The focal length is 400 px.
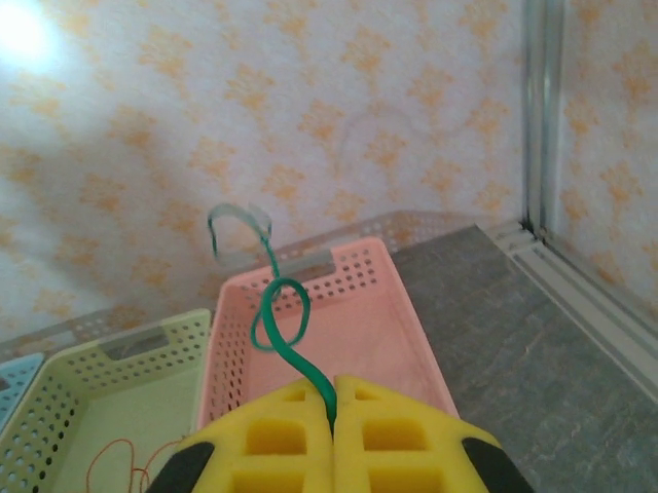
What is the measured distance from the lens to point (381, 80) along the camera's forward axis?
486mm

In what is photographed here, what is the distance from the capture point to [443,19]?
46.2 cm

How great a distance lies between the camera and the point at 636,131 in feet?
1.319

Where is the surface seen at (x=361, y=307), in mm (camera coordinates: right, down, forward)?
(37, 84, 523)

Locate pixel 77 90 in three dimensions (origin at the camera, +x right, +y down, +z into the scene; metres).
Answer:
(-0.278, -0.166, 0.433)

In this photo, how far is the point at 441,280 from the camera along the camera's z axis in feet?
1.746

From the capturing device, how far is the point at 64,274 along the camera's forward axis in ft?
1.766

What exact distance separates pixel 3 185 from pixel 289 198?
1.106ft

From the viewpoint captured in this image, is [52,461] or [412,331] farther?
[52,461]

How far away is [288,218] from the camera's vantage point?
1.828 ft

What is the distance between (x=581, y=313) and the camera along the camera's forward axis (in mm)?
454

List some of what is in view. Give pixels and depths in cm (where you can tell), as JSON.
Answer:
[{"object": "green cable", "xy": [278, 318]}, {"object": "pink basket", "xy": [360, 329], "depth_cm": 49.4}]

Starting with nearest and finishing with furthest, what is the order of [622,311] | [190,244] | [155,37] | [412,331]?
1. [412,331]
2. [155,37]
3. [622,311]
4. [190,244]

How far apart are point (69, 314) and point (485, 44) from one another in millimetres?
667

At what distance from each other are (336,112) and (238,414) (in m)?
0.465

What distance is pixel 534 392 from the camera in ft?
1.236

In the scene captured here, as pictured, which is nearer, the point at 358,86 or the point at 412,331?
the point at 412,331

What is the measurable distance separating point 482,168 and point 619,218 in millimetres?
179
